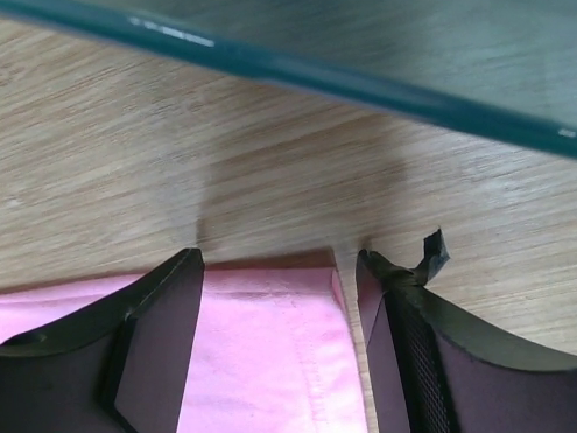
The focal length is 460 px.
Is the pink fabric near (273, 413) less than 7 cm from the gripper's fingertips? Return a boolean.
false
